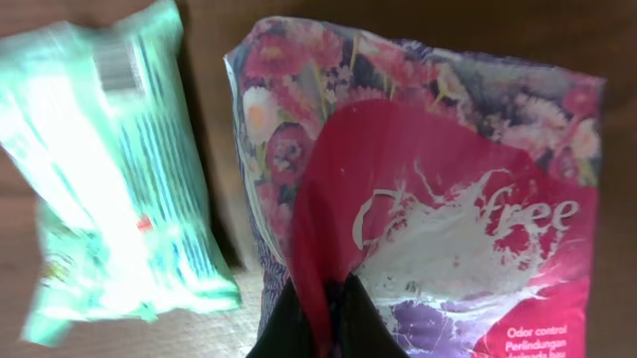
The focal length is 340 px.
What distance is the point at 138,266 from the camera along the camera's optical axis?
0.130 m

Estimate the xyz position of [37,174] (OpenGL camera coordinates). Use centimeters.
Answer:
(-10.5, 0.2, -12.6)

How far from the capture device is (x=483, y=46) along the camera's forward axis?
16.1 cm

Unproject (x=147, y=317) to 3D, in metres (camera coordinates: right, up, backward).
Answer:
(-0.069, -0.056, -0.138)

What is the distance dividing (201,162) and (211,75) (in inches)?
1.55

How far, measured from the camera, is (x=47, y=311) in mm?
129

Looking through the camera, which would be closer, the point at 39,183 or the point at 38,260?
the point at 39,183

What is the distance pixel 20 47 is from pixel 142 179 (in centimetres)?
7.1

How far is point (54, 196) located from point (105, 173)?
0.080 ft

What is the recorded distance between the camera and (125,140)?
12.4 cm

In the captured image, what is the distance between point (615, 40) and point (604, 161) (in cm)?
5.9

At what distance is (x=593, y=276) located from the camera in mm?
176

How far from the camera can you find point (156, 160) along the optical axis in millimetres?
128

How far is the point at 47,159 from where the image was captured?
0.404 feet

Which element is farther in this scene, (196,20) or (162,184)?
(196,20)

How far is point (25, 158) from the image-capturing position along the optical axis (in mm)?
124

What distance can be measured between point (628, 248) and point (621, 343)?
2.00 inches

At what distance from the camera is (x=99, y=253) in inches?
5.04

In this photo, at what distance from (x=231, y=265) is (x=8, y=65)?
116 millimetres

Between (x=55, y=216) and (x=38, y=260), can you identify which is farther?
(x=38, y=260)

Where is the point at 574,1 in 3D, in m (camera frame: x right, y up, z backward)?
(0.123, 0.085, -0.163)
